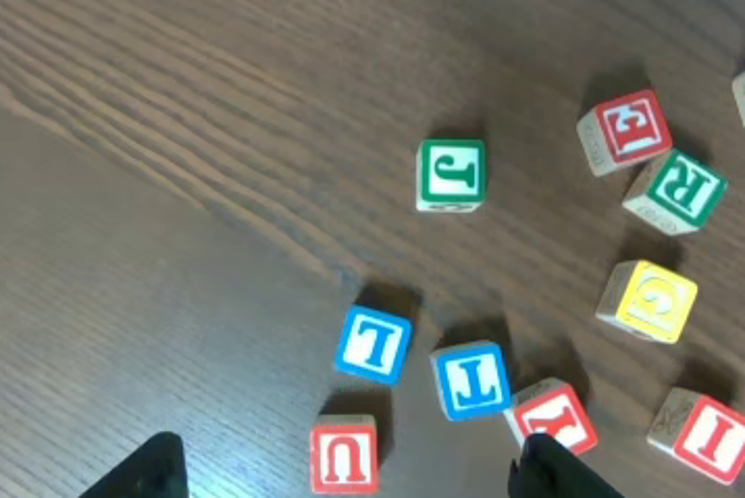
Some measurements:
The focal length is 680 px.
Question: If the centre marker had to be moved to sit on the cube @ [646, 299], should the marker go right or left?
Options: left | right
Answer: right

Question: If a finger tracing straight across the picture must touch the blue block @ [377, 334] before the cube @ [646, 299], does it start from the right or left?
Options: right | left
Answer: left

